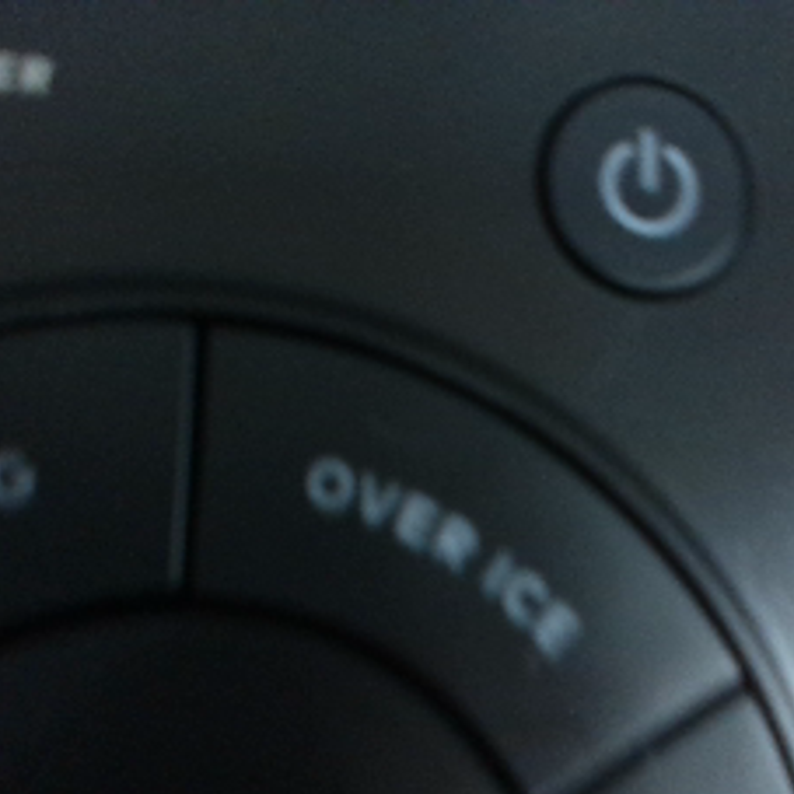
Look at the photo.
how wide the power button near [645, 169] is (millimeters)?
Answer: 12 mm
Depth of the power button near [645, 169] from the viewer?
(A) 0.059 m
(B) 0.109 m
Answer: (A) 0.059 m
